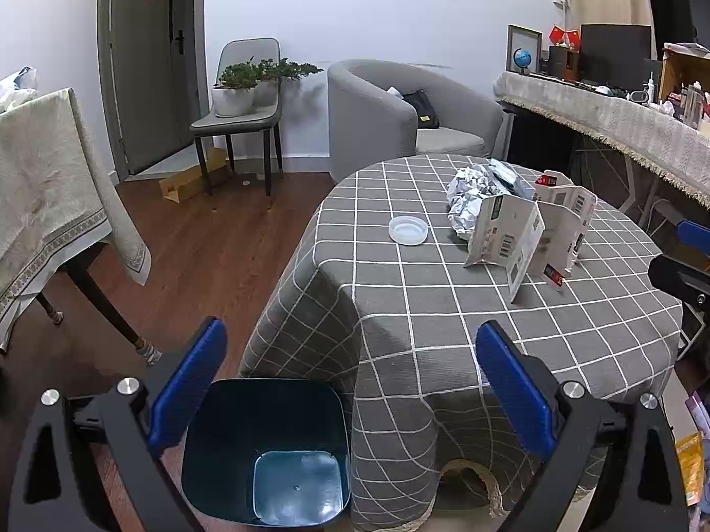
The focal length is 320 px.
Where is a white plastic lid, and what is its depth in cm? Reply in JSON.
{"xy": [406, 231], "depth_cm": 32.2}
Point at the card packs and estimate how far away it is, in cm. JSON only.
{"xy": [515, 236], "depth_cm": 24.9}
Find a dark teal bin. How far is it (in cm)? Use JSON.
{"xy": [269, 452], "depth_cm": 52.9}
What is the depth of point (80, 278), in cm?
49.6
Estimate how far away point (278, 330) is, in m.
0.36
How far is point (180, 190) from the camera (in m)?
1.53
